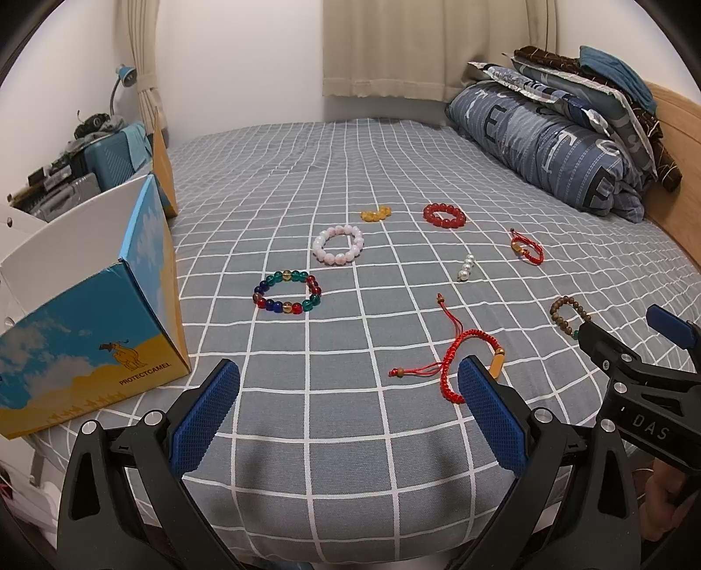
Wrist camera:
[request] Of the spot at pixel (354,176) and the spot at pixel (324,506), which is a longer way from the camera?
[reply] spot at pixel (354,176)
[request] From this vantage point, how far off is the spot at pixel (394,346) (mm)? Roughly is fine. Number only.
[reply] 210
[request] Next, the distance between the spot at pixel (494,365) and the spot at pixel (354,176). (Unit: mm) Roughly is fine. Number only.
[reply] 543
[request] Distance, the spot at pixel (394,346) to the spot at pixel (324,506) (mm)? Roughly is fine. Number only.
[reply] 132
[request] Please report the distance between the lens and the spot at pixel (287,495). (Unit: mm) Roughly is fine. Number only.
[reply] 121
[request] I'm trying to figure out if the spot at pixel (439,301) or the spot at pixel (494,365) is closer to the camera. Which?
[reply] spot at pixel (494,365)
[request] What's the camera depth reading for the spot at pixel (272,213) (mm)? Roughly is fine. Number only.
[reply] 416
